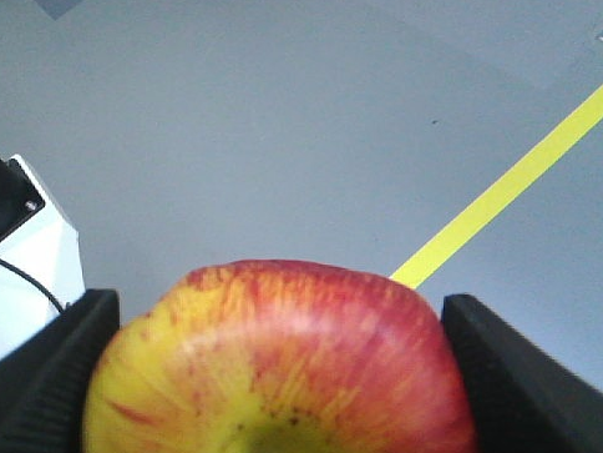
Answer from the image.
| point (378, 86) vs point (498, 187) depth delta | 0.8 feet |
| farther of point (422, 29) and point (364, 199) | point (422, 29) |
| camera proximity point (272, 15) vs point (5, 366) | point (5, 366) |
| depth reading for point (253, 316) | 0.3 feet |
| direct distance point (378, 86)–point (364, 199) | 1.1 feet |
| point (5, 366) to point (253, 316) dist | 0.1 feet |
